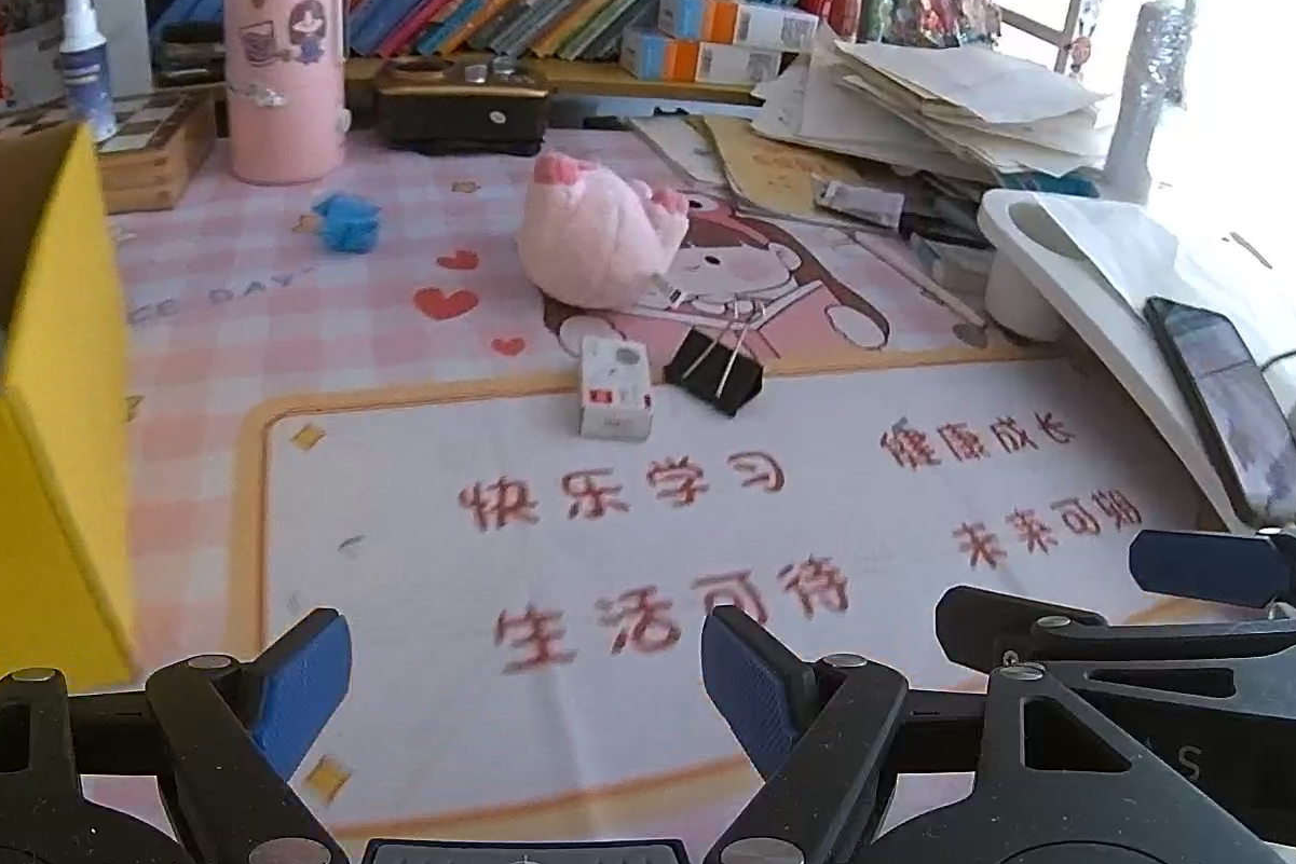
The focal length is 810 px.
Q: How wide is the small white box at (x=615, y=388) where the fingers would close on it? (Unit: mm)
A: About 32 millimetres.
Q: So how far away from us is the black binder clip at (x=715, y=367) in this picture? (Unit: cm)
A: About 36.8 centimetres from the camera.
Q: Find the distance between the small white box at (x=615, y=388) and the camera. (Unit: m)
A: It's 0.347 metres away.
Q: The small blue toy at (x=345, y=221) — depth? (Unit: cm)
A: Estimated at 44.3 centimetres.
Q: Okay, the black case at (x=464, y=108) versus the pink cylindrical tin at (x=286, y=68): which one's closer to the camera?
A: The pink cylindrical tin is closer.
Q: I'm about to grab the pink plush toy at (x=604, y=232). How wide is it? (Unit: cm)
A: About 7.8 centimetres, judging by the image.
